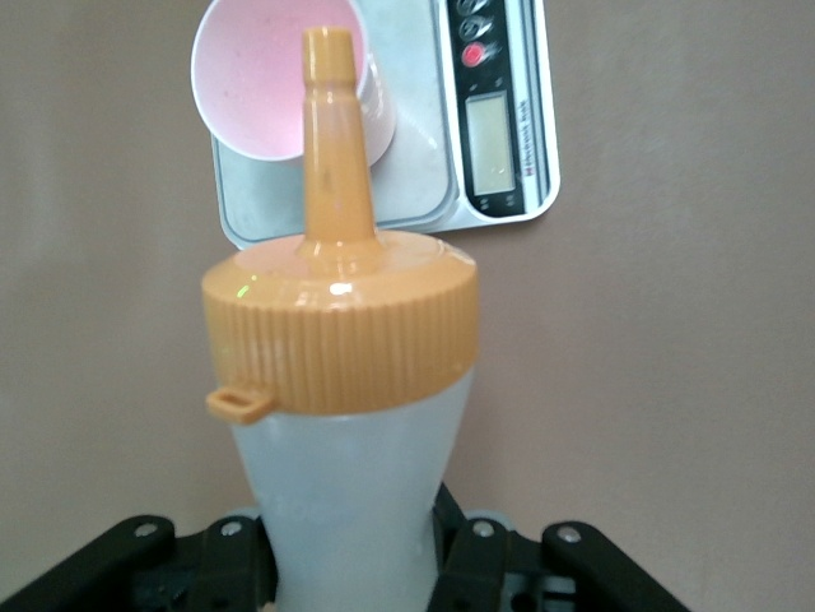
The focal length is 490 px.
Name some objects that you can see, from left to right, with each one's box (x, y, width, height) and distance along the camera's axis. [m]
- pink cup: [191, 0, 204, 164]; 0.202 m
- digital kitchen scale: [213, 0, 346, 249]; 0.275 m

